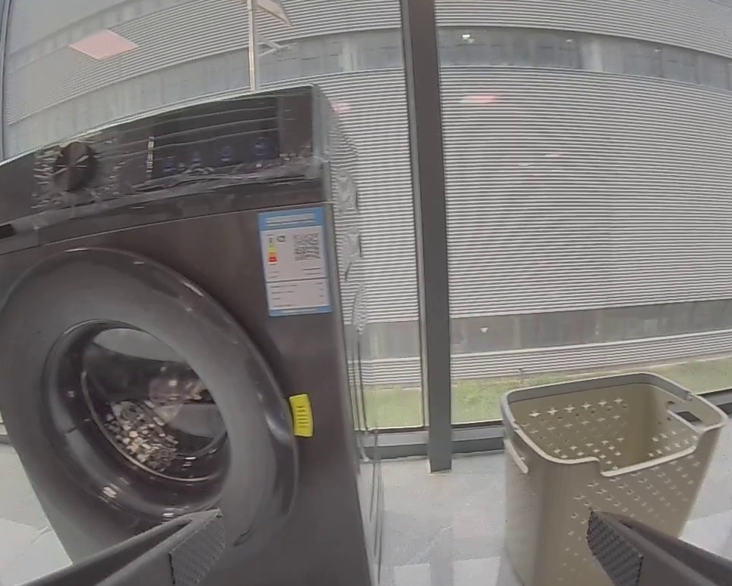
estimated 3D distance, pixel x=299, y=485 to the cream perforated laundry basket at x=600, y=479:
42.6 cm
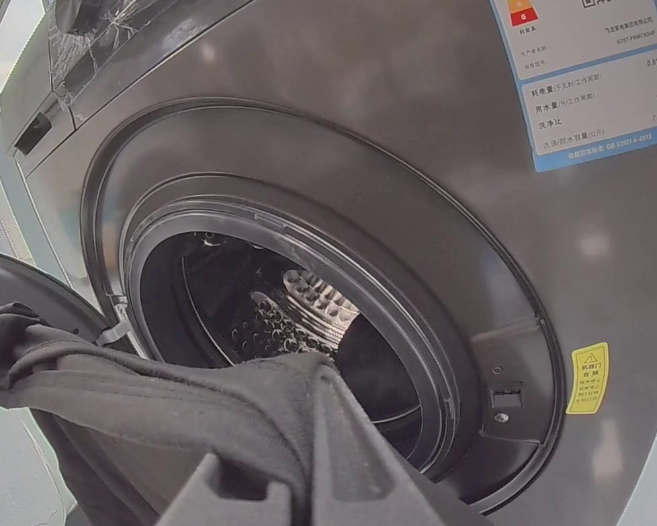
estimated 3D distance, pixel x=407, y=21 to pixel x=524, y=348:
16.9 cm
